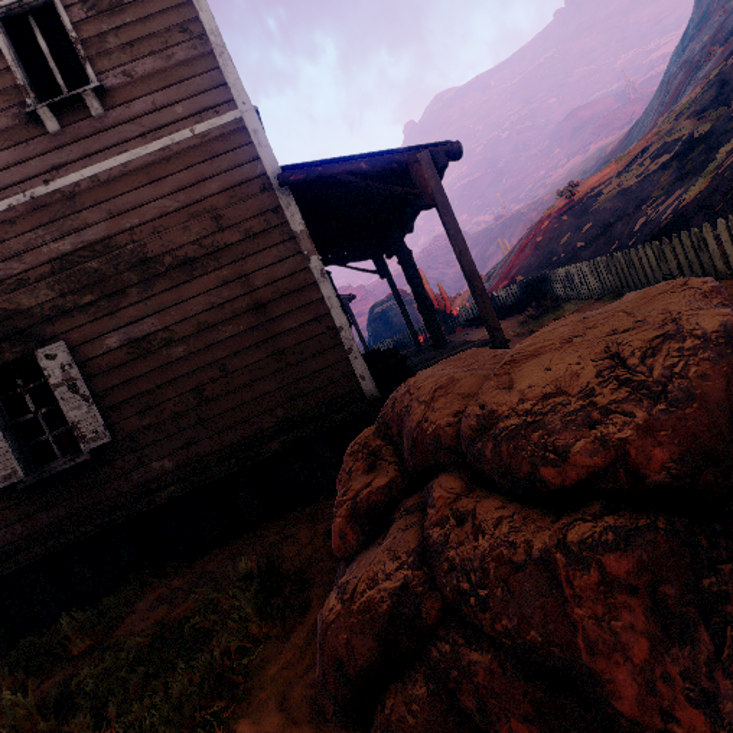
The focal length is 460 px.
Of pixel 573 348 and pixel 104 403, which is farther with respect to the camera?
pixel 104 403

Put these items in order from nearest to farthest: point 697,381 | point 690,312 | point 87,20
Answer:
1. point 697,381
2. point 690,312
3. point 87,20

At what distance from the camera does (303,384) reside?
6100mm

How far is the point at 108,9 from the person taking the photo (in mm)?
5765

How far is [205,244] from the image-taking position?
5.96m

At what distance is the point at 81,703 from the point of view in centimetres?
354

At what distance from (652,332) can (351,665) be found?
204 centimetres

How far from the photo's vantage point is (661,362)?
1.82 m

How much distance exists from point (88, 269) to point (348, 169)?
11.4 feet

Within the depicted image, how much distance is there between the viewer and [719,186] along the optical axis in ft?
36.9

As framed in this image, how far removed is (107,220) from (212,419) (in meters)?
2.81

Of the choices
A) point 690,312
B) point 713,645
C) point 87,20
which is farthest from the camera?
point 87,20

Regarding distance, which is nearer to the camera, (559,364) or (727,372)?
(727,372)

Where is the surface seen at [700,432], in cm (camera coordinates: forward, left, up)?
(163, -121, -24)

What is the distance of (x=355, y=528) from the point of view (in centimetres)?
286

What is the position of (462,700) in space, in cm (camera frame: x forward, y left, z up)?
(192, -40, -140)

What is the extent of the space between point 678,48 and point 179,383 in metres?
79.0

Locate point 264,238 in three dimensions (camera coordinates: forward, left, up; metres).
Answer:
(5.99, 1.30, 1.65)

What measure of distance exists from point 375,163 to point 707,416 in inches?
204

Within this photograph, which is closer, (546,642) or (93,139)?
(546,642)

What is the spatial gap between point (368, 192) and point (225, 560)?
536cm

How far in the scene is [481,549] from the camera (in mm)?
1934

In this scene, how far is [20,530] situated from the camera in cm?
595
